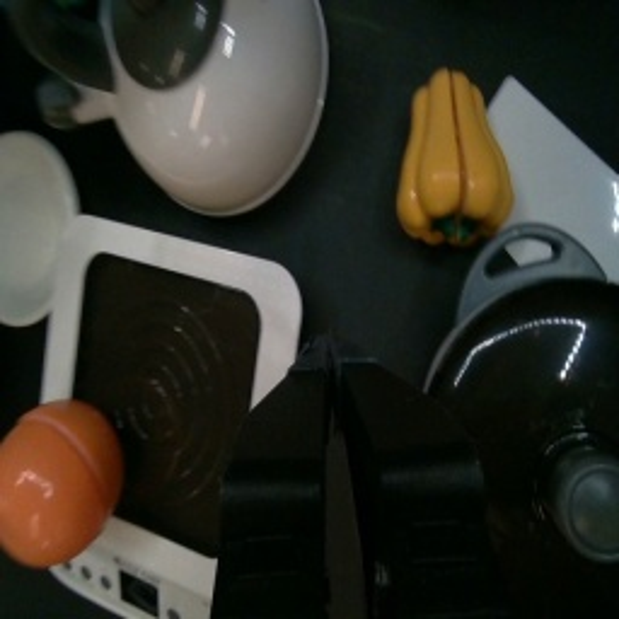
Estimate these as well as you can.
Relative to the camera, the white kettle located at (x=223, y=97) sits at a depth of 16.9 centimetres.
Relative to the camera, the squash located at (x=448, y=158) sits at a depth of 17.2 centimetres.
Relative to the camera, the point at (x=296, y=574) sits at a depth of 6.7 centimetres.
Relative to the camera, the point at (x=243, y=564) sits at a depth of 6.9 centimetres.
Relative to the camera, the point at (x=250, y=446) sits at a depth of 7.9 centimetres.
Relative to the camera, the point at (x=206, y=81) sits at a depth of 16.6 centimetres.
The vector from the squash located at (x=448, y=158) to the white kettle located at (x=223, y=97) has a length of 10.4 centimetres.
